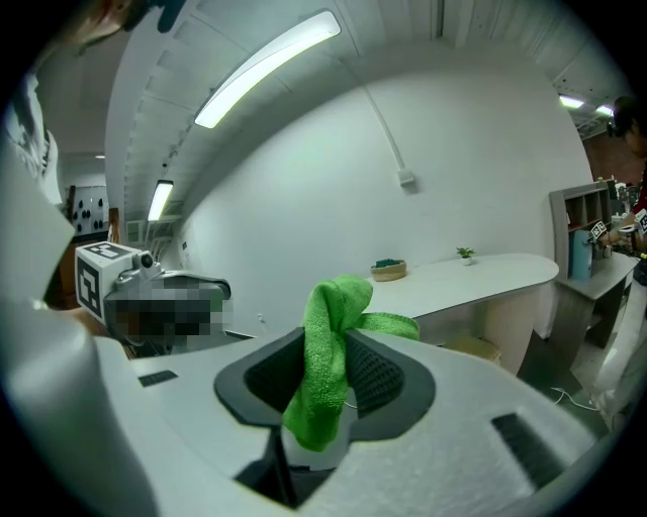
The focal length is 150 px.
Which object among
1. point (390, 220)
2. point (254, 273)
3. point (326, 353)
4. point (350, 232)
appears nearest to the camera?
point (326, 353)

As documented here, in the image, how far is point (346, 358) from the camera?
0.093 m

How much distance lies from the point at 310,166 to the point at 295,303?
4.076 feet

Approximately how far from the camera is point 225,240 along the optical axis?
1761mm

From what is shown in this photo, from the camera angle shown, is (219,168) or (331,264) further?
(219,168)

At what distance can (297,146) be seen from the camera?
113.1cm

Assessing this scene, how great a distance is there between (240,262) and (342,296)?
6.198ft

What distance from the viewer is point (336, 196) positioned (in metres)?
1.084

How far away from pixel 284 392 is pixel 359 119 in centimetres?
138.3

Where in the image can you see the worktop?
(485, 276)

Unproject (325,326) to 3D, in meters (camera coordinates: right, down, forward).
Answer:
(0.000, 0.050, 0.098)

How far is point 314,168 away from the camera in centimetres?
110.6

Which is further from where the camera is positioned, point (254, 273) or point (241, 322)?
point (241, 322)

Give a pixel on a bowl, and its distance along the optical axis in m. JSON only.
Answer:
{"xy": [389, 269], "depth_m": 0.841}

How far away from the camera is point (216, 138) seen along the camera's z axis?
1.378 m

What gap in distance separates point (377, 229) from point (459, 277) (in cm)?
57.8

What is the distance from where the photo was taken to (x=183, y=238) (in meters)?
2.514

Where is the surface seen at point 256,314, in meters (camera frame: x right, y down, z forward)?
(-0.860, 0.760, 1.753)

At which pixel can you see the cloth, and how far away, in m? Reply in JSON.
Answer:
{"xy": [339, 302], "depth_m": 0.108}

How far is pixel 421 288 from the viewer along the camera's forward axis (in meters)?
0.640
